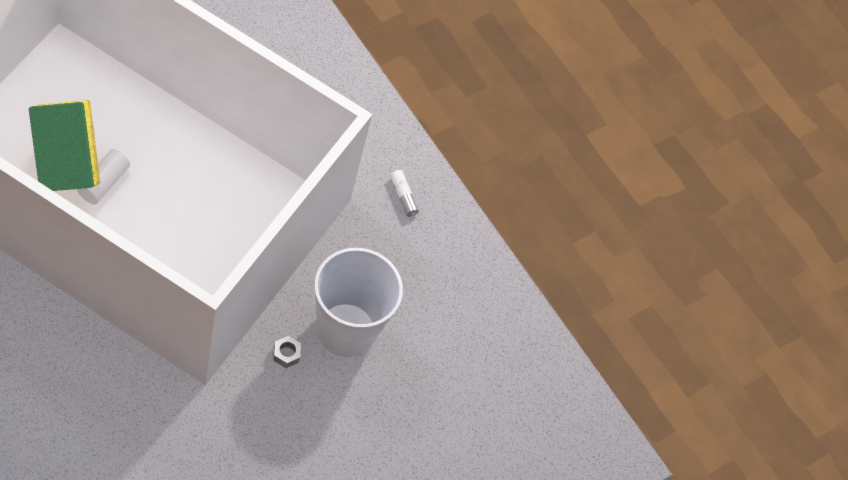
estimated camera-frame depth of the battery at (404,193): 1.82 meters.
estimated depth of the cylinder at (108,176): 1.75 meters.
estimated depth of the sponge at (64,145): 1.71 meters.
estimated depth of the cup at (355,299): 1.75 meters.
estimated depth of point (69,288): 1.70 meters.
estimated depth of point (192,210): 1.78 meters.
